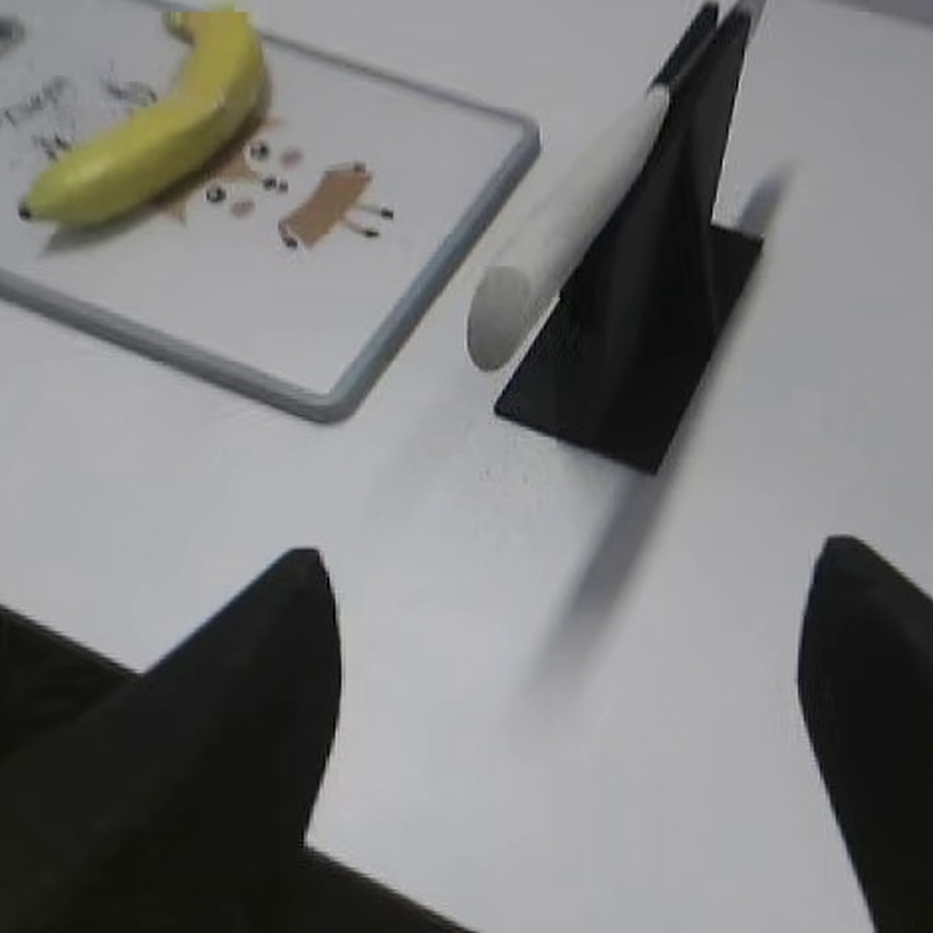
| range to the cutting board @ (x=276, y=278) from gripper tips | 37.9 centimeters |
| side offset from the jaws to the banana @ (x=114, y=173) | left 20.9 centimeters |
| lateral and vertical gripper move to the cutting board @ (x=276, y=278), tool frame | left 13.5 centimeters, then down 5.6 centimeters |
